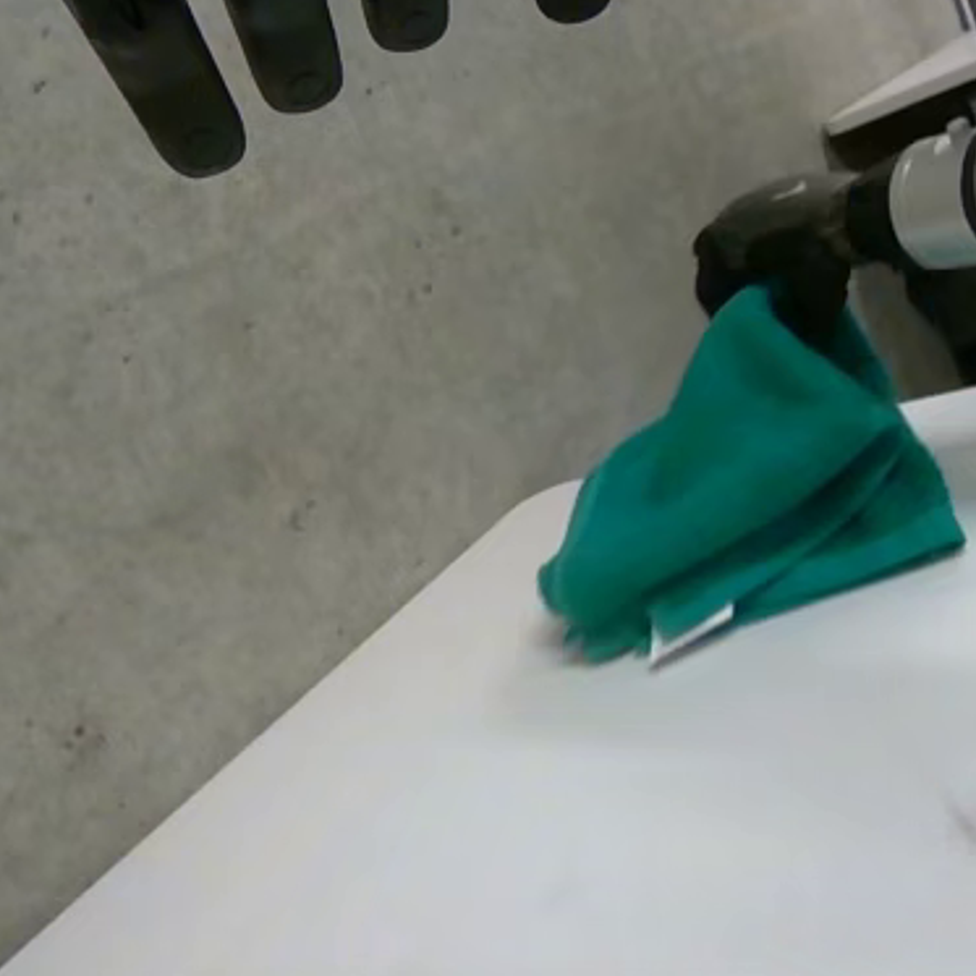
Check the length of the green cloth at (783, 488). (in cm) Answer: 18.7 cm
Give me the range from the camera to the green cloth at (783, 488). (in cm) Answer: 52.5 cm
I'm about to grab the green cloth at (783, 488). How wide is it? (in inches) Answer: 5.2 in
